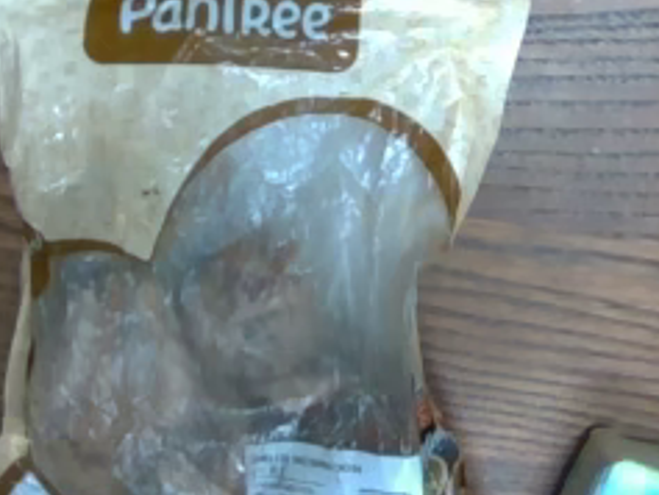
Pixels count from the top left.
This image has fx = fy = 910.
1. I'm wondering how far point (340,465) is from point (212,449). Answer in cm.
3 cm
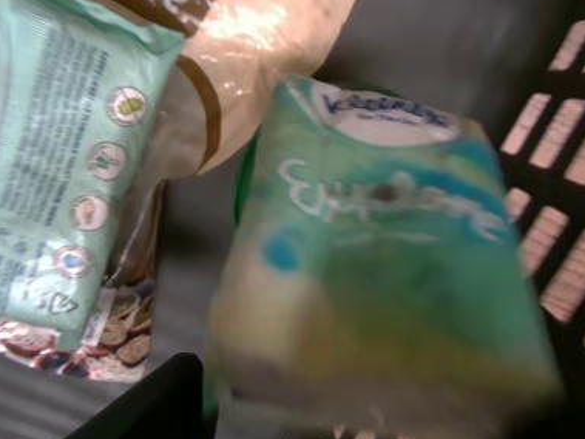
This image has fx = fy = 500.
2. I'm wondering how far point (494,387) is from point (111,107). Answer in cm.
14 cm
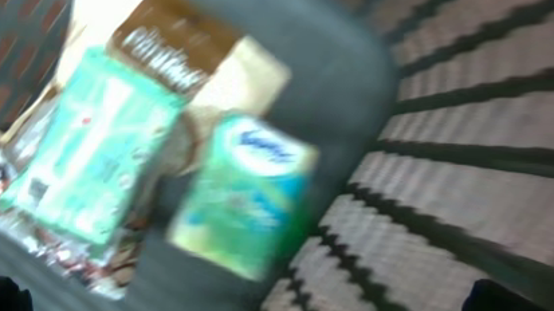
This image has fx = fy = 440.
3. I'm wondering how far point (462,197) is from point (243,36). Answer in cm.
19 cm
